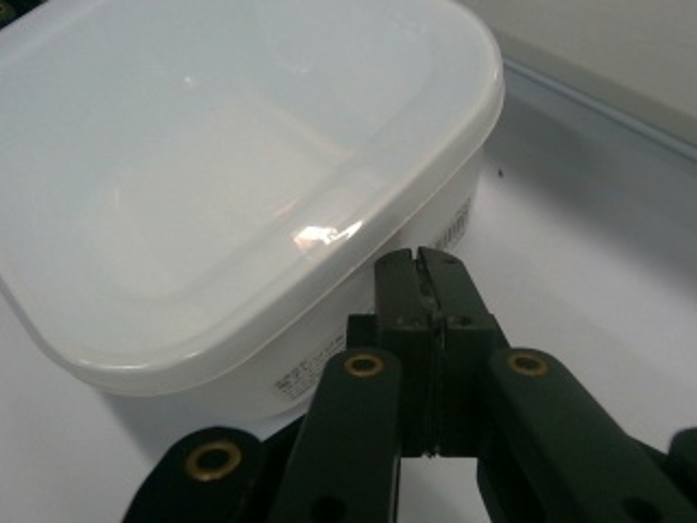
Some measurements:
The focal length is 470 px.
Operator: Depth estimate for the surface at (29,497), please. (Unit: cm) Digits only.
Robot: 13.9
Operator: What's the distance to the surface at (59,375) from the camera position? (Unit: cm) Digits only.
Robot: 15.6
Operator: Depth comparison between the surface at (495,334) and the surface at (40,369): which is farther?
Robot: surface at (40,369)
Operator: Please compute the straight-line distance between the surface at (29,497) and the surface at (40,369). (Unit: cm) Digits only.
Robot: 3.9
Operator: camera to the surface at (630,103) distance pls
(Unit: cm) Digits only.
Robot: 15.0
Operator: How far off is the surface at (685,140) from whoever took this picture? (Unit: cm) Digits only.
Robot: 14.4
